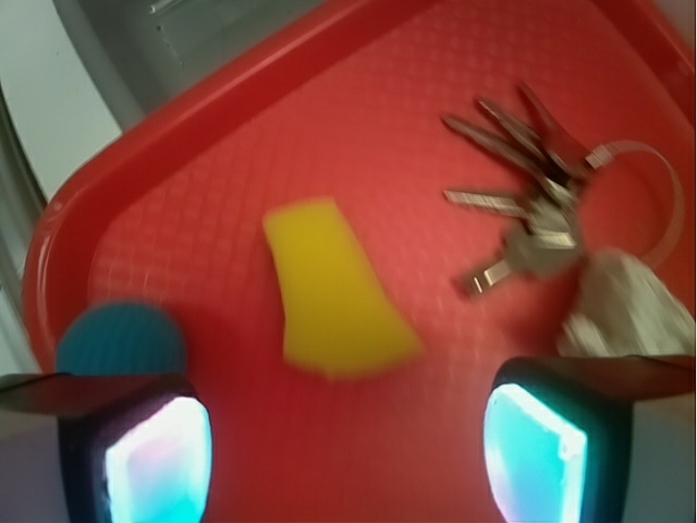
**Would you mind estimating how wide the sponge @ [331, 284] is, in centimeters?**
3.2 centimeters

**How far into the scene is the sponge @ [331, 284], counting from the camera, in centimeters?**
10.9 centimeters

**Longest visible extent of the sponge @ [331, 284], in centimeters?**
5.7 centimeters

